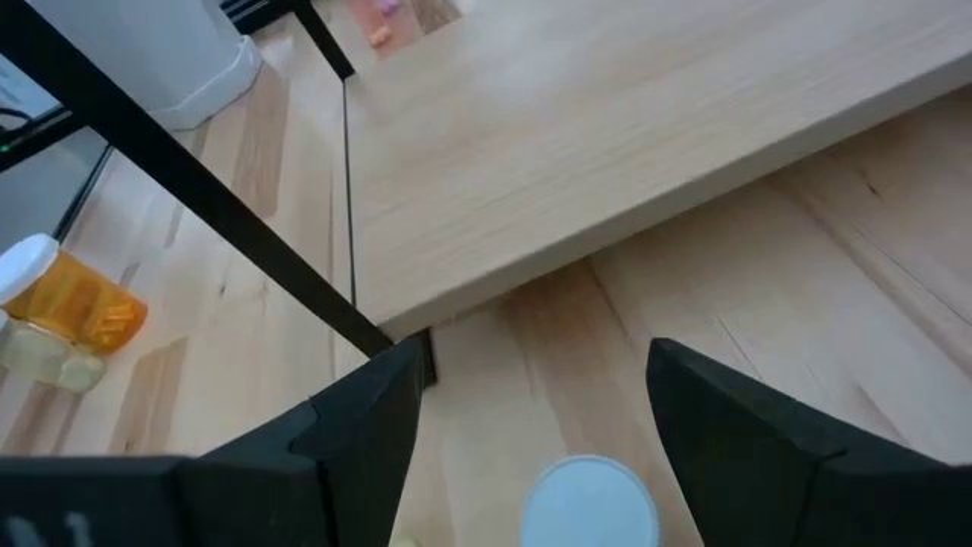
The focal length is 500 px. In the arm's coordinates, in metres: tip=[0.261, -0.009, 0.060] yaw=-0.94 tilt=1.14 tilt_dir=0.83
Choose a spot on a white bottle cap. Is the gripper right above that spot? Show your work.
White bottle cap: pixel (28, 257)
Where the gripper would land: (609, 468)
Gap right in the picture ≈ -0.277 m
Gap up in the picture ≈ 0.123 m
Picture right, in the arm's axes = (cos(yaw), sin(yaw)) = (cos(-0.94), sin(-0.94)) = (0.590, -0.808)
Picture up, in the arm's axes = (-sin(yaw), cos(yaw)) = (0.808, 0.590)
Move = gap right × picture right + gap up × picture up = -0.277 × (0.590, -0.808) + 0.123 × (0.808, 0.590) = (-0.064, 0.296) m
New position = tip + move = (0.261, -0.009) + (-0.064, 0.296) = (0.197, 0.287) m
Length of the move = √((-0.064)² + 0.296²) = 0.303 m
Lined up (within 0.02 m)? 0.303 ≥ 0.02, so no
